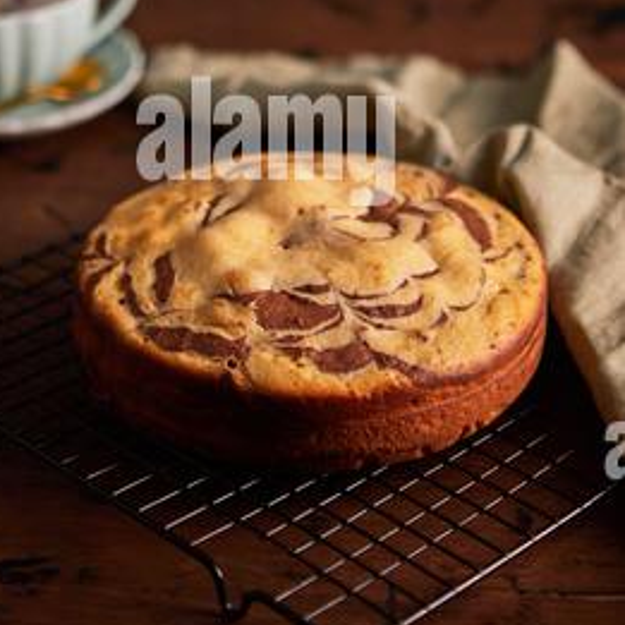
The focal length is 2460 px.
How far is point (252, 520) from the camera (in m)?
1.046
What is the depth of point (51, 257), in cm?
123.7
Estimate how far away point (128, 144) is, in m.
1.375
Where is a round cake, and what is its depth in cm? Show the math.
Location: (310, 317)
Endpoints: (75, 317), (544, 317)
Apparent size = 544 − 75 = 469 px
Real size ≈ 20.6 cm
Depth = focal length × real size / apparent size = 2460 × 20.6 / 469 = 108.1 cm
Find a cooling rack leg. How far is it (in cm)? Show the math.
Location: (226, 595)
Endpoints: (204, 559), (238, 619)
Apparent size = √((238 − 204)² + (619 − 559)²) = 69 px
Real size ≈ 2.8 cm
Depth = focal length × real size / apparent size = 2460 × 2.8 / 69 = 99.8 cm
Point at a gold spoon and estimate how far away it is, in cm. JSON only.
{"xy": [37, 94], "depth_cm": 139.1}
